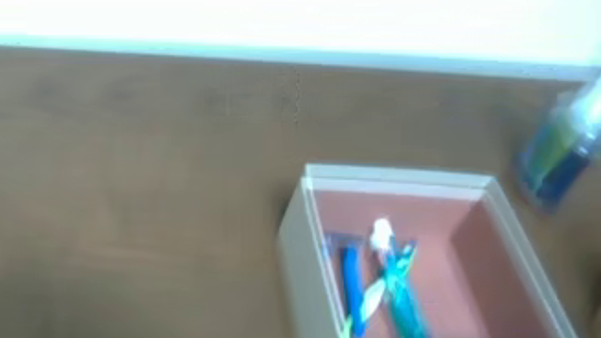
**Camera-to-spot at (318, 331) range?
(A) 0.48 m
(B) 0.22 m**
A

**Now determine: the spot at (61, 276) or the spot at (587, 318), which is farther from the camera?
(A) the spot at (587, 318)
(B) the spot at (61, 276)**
A

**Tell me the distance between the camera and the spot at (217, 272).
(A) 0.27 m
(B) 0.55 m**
B

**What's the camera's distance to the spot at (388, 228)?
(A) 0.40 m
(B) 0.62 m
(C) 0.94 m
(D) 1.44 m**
B

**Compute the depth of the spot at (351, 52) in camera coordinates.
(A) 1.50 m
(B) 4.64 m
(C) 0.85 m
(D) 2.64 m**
C

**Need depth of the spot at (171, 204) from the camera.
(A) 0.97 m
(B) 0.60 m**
B

